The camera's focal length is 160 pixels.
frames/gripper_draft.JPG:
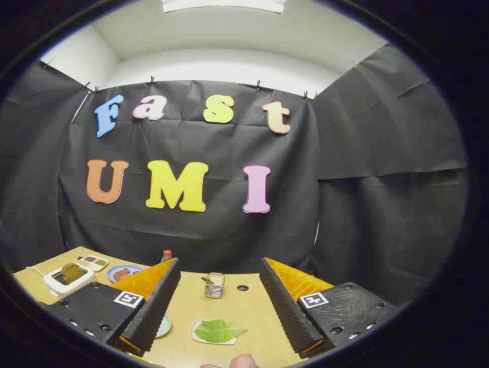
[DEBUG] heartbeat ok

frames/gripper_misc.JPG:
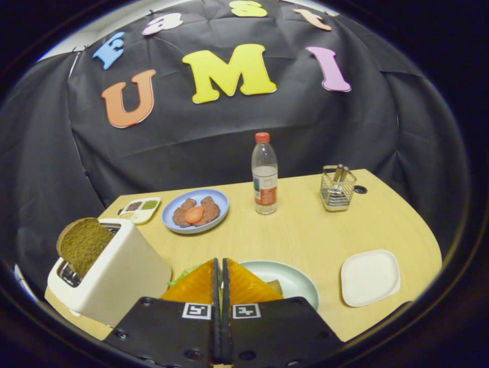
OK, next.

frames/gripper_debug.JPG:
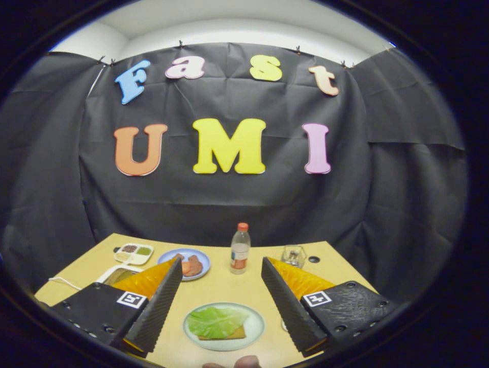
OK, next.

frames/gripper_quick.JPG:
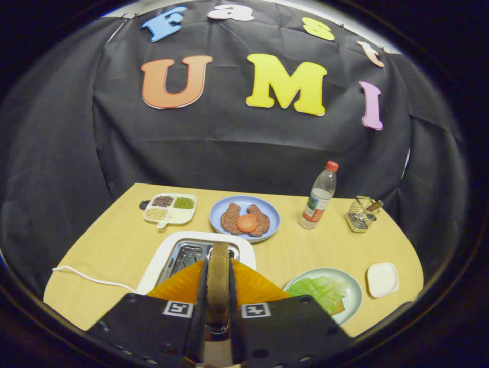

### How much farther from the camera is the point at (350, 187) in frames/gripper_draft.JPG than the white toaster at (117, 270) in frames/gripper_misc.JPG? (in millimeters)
600 mm.

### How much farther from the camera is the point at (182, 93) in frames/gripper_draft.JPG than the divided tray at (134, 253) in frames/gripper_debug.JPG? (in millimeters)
372 mm.

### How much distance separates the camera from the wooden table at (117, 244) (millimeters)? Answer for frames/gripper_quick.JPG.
302 mm.

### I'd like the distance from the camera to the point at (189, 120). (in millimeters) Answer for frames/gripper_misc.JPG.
622 mm.

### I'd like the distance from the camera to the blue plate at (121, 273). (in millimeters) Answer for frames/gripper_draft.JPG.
487 mm.

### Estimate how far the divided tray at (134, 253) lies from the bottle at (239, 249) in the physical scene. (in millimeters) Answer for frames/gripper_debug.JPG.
454 mm.

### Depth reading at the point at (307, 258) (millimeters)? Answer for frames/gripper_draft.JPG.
928 mm.

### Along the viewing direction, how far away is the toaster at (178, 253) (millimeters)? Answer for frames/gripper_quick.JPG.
176 mm.

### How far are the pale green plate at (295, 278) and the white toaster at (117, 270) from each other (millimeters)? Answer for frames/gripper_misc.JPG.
271 mm.

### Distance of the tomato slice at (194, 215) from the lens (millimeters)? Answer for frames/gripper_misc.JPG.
426 mm.

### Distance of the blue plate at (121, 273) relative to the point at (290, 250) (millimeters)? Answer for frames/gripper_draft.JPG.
980 mm.

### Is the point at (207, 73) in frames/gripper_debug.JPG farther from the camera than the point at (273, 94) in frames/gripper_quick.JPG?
Yes.

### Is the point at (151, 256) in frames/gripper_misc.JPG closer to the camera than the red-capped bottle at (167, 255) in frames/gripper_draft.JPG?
Yes.

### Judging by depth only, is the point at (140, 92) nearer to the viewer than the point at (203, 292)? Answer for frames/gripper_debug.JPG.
No.

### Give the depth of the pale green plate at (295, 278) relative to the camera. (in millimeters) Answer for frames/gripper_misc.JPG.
225 mm.

